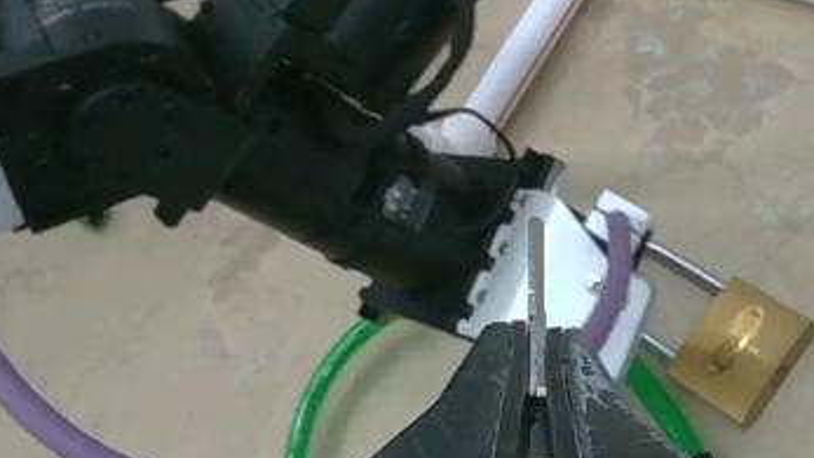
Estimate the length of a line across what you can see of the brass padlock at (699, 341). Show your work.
Physical size ≈ 5.6 cm
Opposite edges: (676, 380), (737, 277)
Size in the image = √((737 - 676)² + (380 - 277)²) = 120 px
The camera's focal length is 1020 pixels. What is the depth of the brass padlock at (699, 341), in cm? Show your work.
Distance = focal length · physical size / size in the image = 1020 · 5.6 / 120 = 47.6 cm
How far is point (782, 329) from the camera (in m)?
0.459
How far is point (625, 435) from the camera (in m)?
0.098
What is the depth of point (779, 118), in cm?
53.0
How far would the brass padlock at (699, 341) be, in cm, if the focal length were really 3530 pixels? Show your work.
Distance = focal length · physical size / size in the image = 3530 · 5.6 / 120 = 164.7 cm
